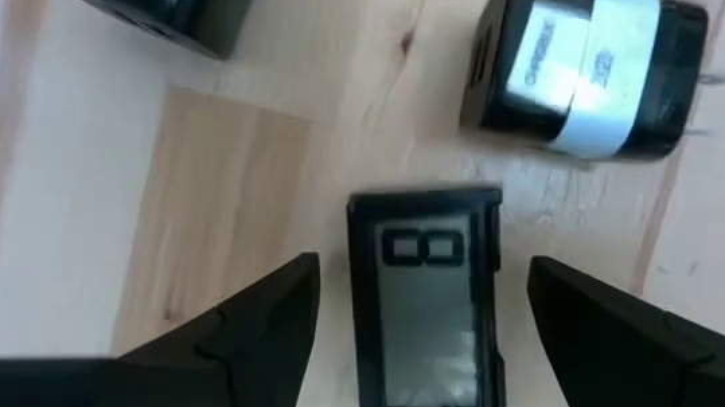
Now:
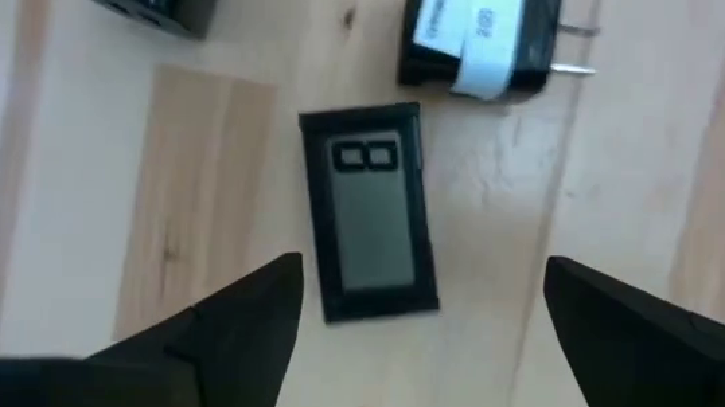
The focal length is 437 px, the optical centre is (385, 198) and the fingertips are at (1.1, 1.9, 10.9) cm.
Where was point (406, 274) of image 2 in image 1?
[467, 395]
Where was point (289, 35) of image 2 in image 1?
[332, 60]
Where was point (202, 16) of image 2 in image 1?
[228, 35]
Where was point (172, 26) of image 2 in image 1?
[189, 43]
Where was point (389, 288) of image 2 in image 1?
out of view
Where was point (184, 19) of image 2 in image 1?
[206, 38]
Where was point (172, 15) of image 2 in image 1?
[191, 32]
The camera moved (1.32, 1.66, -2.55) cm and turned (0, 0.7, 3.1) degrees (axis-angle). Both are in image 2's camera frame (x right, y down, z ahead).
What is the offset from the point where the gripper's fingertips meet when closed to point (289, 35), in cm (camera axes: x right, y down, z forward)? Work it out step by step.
Match in image 1: (332, 60)
Lens distortion: small
Corrected for the turn = (332, 60) rotated by (0, -0.7, -3.1) degrees = (319, 63)
Disparity in x = 319 - 289 = 30 px
Pixels from centre = 319 - 385 = -66 px
Depth = (focal length * move right - pixels from centre * move ahead) / disparity = (437 * 1.32 - (-66) * (-2.55)) / 30 = (576.84 - 168.3) / 30 = 408.54 / 30 = 13.6 cm
Right of the camera = (x - centre x) * depth / focal length = (289 - 385) * 13.6 / 437 = -3.0 cm
Down from the camera = (y - centre y) * depth / focal length = (35 - 198) * 13.6 / 437 = -5.1 cm
From the fingertips = (right, down, depth) - fingertips = (-3.0, -5.1, 13.6) - (1.1, 1.9, 10.9) = (-4.1, -7.0, 2.7) cm
Between the fingers? no
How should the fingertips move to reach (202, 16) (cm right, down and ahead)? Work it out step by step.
Match in image 1: (228, 35)
Lens distortion: small
Corrected for the turn = (228, 35) rotated by (0, -0.7, -3.1) degrees = (213, 43)
Disparity in y = 43 - 16 = 27 px
Pixels from centre = 43 - 198 = -155 px
Depth = (focal length * move down - pixels from centre * move ahead) / disparity = (437 * 1.66 - (-155) * (-2.55)) / 27 = (725.42 - 395.25) / 27 = 330.17 / 27 = 12.2 cm
Right of the camera = (x - centre x) * depth / focal length = (202 - 385) * 12.2 / 437 = -5.1 cm
Down from the camera = (y - centre y) * depth / focal length = (16 - 198) * 12.2 / 437 = -5.1 cm
From the fingertips = (right, down, depth) - fingertips = (-5.1, -5.1, 12.2) - (1.1, 1.9, 10.9) = (-6.2, -7.0, 1.3) cm
Between the fingers? no
